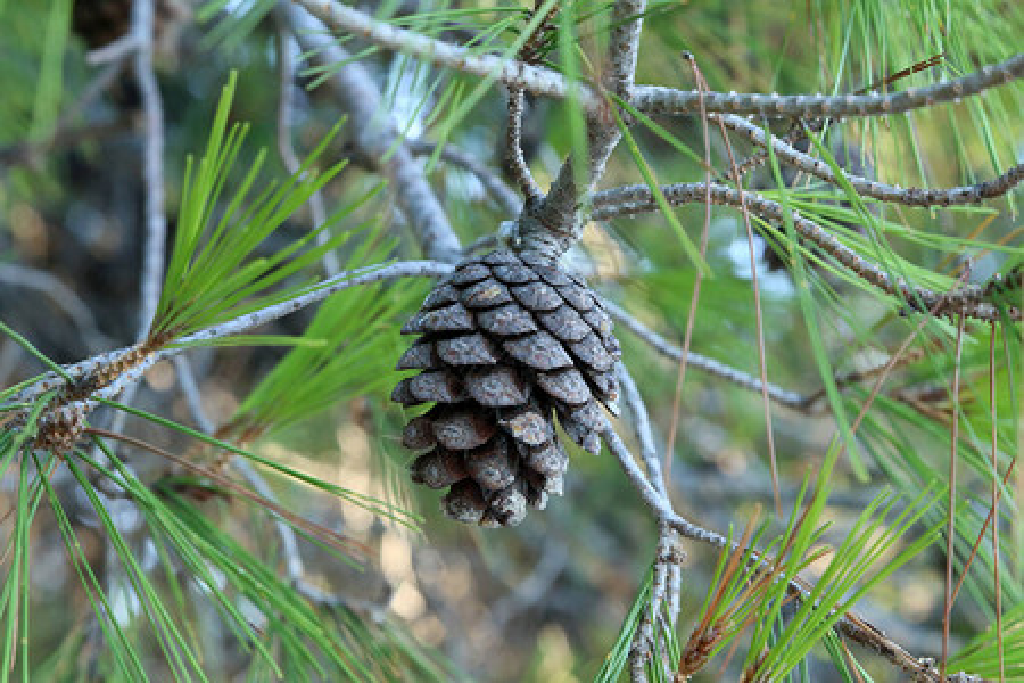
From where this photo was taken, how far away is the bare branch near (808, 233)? Around 29.5 cm.
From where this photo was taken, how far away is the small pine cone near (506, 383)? Around 31.4 cm.
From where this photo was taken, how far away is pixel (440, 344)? Around 31.4 cm.
